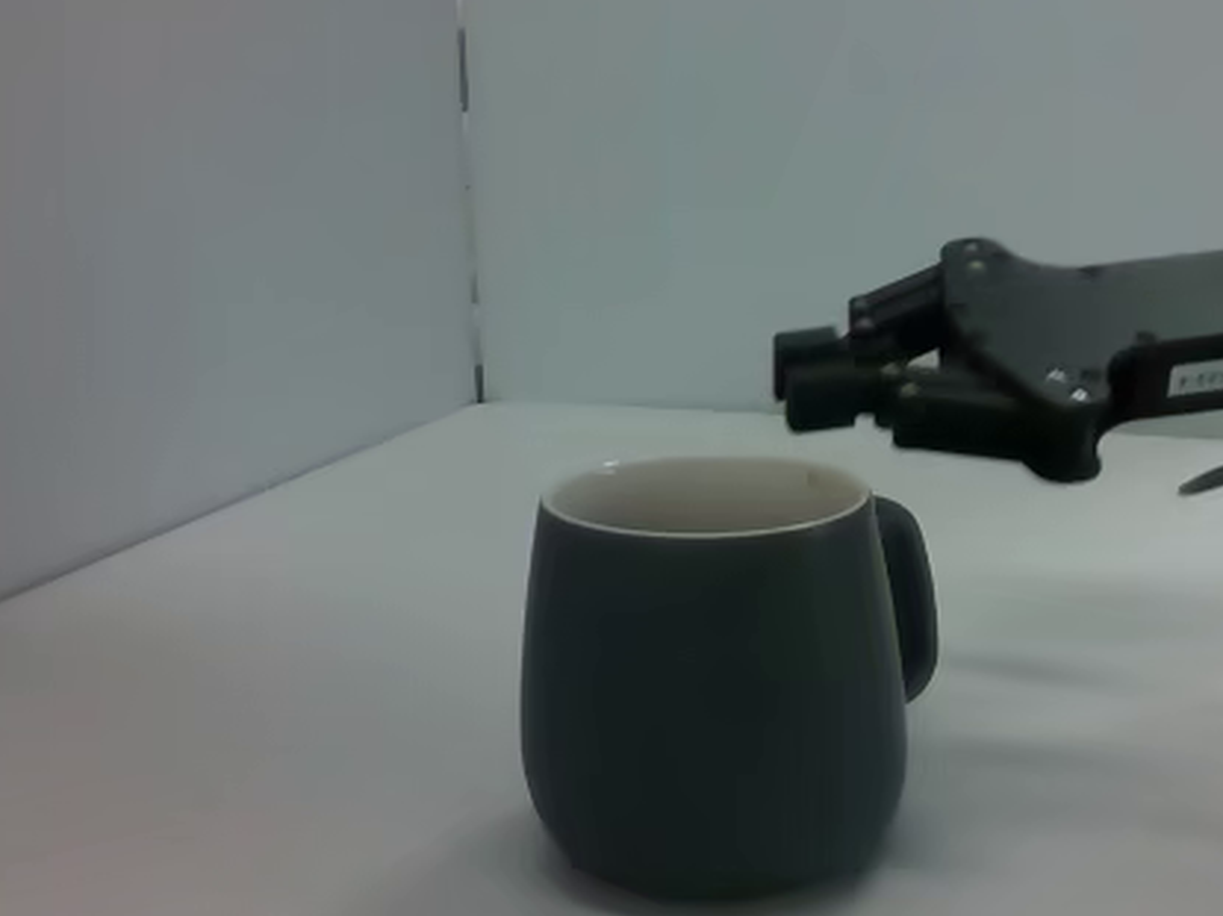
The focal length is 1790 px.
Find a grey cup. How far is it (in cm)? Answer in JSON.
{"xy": [717, 675], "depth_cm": 39.8}
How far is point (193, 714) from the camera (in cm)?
54.7
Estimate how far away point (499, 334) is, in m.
0.96
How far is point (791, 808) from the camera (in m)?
0.40
